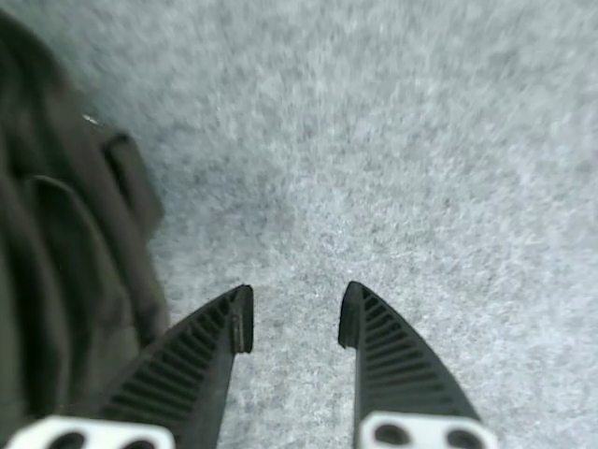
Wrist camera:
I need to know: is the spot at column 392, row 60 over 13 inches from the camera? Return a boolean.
False

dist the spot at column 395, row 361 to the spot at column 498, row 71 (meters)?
0.108 meters.

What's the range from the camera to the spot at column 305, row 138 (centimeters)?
15.6 centimeters.

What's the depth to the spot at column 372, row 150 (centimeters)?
15.3 centimeters.

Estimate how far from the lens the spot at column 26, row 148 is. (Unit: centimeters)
13.1 centimeters.

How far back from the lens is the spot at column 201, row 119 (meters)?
0.158 meters.

